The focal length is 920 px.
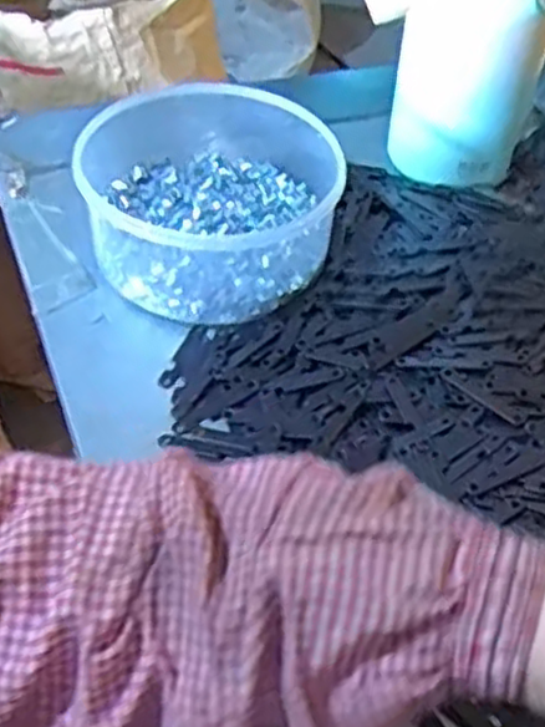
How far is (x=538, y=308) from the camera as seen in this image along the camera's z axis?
1.733 feet

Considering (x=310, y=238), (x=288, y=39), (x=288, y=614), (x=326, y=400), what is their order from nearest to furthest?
(x=288, y=614) < (x=326, y=400) < (x=310, y=238) < (x=288, y=39)

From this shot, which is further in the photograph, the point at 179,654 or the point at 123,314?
the point at 123,314

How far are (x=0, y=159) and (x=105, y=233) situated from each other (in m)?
0.12

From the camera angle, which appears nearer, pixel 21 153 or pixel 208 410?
pixel 208 410

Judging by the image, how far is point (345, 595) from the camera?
285mm

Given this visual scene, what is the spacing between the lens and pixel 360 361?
0.50 m

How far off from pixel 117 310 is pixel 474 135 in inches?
10.21

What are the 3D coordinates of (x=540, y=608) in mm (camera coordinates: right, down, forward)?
(86, 78, 285)

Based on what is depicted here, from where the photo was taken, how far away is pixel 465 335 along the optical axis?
511 mm

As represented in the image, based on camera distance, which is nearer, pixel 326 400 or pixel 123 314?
pixel 326 400

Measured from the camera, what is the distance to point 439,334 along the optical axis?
1.684ft

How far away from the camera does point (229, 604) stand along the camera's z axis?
29.4 cm

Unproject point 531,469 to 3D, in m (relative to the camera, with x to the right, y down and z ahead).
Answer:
(0.128, 0.052, 0.445)

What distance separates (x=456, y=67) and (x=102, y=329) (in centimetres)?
27.1

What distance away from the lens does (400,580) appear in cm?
28.8

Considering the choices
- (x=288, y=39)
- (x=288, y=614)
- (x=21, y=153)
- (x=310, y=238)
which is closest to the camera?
(x=288, y=614)

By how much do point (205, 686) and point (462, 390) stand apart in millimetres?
239

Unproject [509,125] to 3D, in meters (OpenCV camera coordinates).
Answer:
(0.154, -0.154, 0.600)

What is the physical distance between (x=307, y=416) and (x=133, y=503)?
0.562 ft

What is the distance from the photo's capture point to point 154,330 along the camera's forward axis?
533 mm

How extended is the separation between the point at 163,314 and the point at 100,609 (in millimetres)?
259

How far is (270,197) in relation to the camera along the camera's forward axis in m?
0.59
